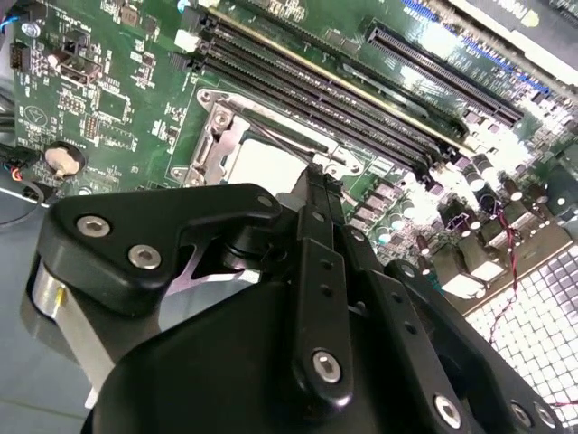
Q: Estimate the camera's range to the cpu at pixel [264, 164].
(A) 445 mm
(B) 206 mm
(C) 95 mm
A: B
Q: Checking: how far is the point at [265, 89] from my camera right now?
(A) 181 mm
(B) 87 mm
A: A
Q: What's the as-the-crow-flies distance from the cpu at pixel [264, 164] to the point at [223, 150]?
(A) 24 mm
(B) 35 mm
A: A
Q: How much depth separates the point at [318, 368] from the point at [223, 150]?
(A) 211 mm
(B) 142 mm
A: B
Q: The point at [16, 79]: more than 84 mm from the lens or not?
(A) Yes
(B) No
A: A
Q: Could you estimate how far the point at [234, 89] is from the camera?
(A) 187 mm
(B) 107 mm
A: A
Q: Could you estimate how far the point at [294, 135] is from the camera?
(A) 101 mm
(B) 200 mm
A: B
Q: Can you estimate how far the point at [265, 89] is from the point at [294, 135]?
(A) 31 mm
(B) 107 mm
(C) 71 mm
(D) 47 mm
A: A
